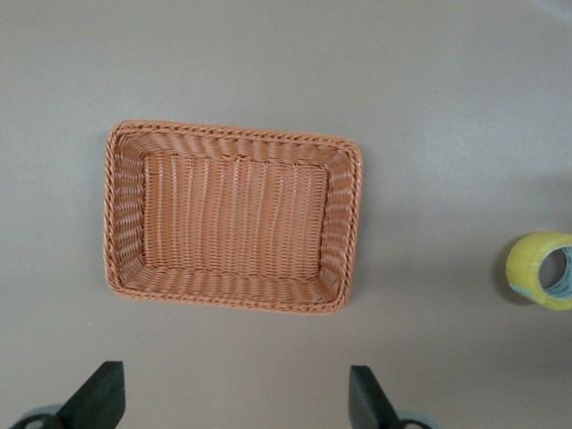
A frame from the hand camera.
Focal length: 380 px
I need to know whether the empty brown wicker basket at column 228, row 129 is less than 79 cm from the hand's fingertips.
yes

